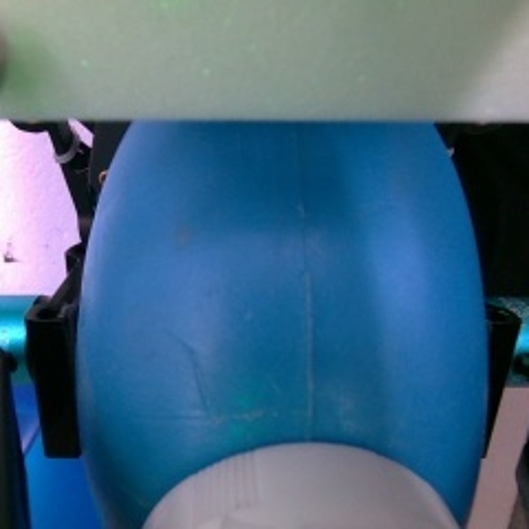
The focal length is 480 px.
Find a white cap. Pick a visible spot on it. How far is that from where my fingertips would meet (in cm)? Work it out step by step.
Where the fingertips would meet: pixel (250, 291), depth ≈ 11.2 cm
White cap: pixel (305, 486), depth ≈ 5.4 cm
Ahead = object depth - fingertip depth = 5.4 - 11.2 = -5.8 cm
Right of the fingertips ≈ 0.1 cm
Down from the fingertips ≈ 1.9 cm
Straight-line distance = sqrt(ahead^2 + right^2 + down^2) = sqrt((-5.8)^2 + 0.1^2 + 1.9^2) = 6.1 cm
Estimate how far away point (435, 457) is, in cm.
6.3
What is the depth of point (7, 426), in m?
0.060
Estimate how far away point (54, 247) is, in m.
0.289
